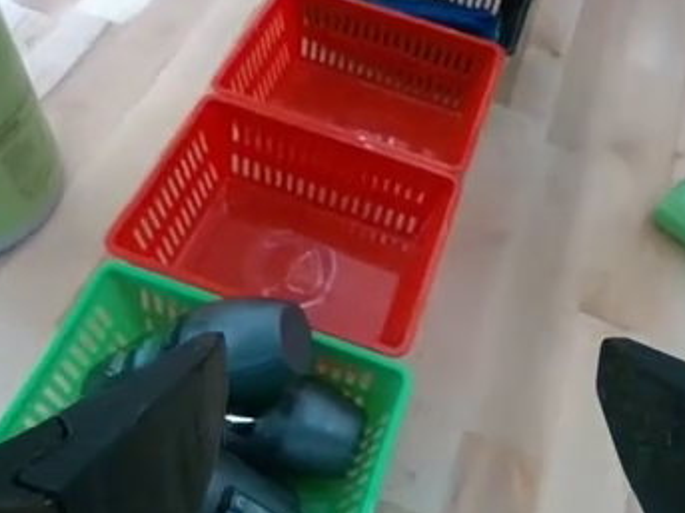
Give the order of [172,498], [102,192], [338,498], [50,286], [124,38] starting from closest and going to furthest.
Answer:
[172,498]
[338,498]
[50,286]
[102,192]
[124,38]

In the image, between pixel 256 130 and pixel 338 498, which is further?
pixel 256 130

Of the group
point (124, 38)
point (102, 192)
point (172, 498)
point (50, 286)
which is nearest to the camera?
point (172, 498)

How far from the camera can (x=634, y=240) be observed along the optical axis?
15.89 inches

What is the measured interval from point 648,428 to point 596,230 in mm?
338

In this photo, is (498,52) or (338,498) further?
(498,52)

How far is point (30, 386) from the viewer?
26.9 cm

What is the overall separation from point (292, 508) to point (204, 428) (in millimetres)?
190

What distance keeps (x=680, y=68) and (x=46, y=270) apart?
47.4 centimetres

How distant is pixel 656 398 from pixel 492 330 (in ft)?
0.91

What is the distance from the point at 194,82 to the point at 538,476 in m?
0.33

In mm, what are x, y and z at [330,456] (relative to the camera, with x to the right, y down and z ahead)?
(-5, 87, 283)

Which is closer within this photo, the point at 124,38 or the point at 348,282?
the point at 348,282

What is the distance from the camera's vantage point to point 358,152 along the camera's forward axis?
0.35 meters

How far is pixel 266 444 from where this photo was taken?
28.1 centimetres

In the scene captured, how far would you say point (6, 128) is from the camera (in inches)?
12.40

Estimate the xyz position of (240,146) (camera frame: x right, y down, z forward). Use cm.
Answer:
(-5.9, -6.4, 37.8)

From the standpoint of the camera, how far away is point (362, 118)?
0.43 meters

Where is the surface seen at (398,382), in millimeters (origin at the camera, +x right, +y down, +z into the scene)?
(25, 55, 284)

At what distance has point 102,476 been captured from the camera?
2.58 inches

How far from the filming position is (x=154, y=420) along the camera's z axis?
0.08 m

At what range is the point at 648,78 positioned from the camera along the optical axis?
1.592 feet
